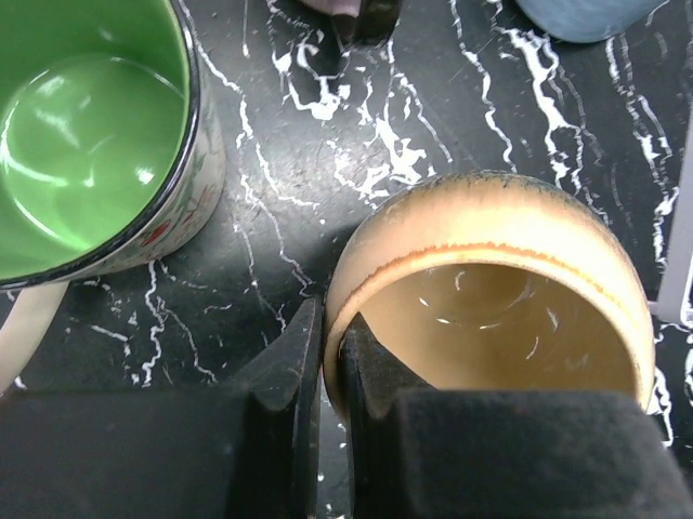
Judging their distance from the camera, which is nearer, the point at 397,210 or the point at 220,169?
the point at 397,210

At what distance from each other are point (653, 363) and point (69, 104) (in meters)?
0.237

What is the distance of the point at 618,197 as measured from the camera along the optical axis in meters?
0.261

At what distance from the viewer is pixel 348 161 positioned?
0.226m

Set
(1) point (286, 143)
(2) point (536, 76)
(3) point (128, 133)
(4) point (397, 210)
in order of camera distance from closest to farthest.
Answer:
(4) point (397, 210), (3) point (128, 133), (1) point (286, 143), (2) point (536, 76)

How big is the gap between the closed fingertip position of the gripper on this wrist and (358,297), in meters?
0.038

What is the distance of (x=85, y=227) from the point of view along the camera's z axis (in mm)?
197

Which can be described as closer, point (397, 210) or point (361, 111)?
point (397, 210)

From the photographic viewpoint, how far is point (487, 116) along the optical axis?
241 mm

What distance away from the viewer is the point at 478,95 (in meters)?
0.239

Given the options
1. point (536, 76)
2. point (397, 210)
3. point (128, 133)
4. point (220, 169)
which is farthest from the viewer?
point (536, 76)

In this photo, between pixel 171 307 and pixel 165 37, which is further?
pixel 171 307

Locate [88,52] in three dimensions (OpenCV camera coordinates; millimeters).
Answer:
(-108, -91, 181)

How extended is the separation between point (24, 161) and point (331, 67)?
152mm

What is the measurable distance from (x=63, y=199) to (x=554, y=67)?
27.5 centimetres

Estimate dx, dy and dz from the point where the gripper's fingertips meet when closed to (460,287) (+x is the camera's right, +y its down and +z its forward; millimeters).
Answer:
(54, -8, 32)

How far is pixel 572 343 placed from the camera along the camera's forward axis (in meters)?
0.144

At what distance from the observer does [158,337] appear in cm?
21.0

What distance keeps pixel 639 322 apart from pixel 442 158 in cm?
15.3

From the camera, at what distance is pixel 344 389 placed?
12.6 cm

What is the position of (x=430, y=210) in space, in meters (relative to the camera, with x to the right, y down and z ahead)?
(0.025, -0.014, 0.117)

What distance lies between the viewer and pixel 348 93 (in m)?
0.224

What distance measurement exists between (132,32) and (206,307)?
12.3cm

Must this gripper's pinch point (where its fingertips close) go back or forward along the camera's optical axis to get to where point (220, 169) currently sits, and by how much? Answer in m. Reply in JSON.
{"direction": "forward", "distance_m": 0.026}

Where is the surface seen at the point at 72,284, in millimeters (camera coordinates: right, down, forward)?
(-127, 11, 201)

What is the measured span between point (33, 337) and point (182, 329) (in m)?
0.062

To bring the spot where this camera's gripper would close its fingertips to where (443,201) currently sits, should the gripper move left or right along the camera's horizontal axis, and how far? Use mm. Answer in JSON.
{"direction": "right", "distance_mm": 31}
